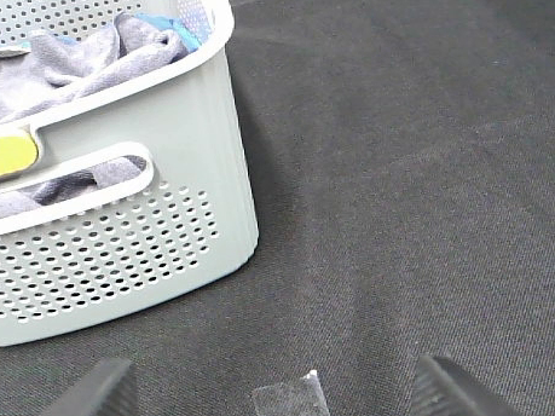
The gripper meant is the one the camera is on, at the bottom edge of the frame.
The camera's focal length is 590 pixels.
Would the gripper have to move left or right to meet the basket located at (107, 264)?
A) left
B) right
A
